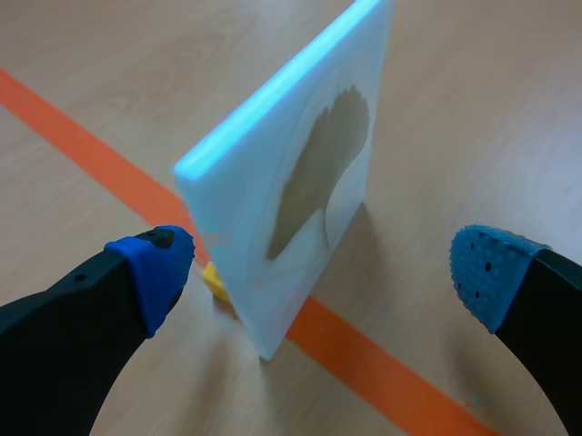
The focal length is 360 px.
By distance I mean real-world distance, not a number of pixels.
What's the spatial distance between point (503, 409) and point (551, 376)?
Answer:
approximately 60 millimetres
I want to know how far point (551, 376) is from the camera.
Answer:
approximately 78 millimetres
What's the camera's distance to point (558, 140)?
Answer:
approximately 191 millimetres
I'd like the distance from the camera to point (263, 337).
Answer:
approximately 119 millimetres
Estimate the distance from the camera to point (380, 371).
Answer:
approximately 134 millimetres
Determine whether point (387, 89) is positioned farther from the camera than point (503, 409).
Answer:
yes
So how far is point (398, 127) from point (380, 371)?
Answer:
approximately 133 millimetres
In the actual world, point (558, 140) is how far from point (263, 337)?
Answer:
approximately 189 millimetres
